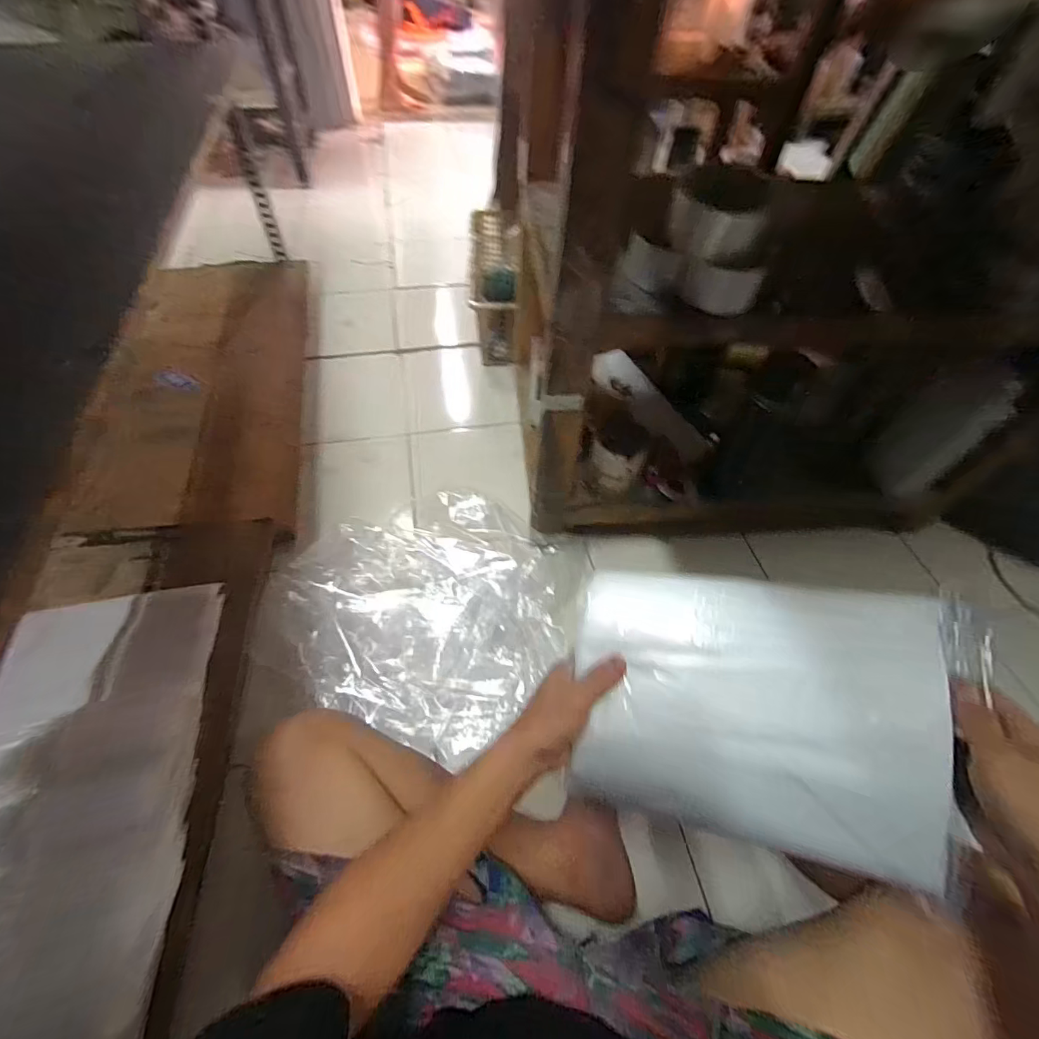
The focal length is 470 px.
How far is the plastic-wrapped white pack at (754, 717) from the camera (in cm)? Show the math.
Endpoints: (575, 669), (990, 669)
Actual size ≈ 34.7 cm
Apparent size = 990 − 575 = 415 px
Distance = focal length × actual size ÷ apparent size = 470 × 34.7 ÷ 415 = 39.3 cm
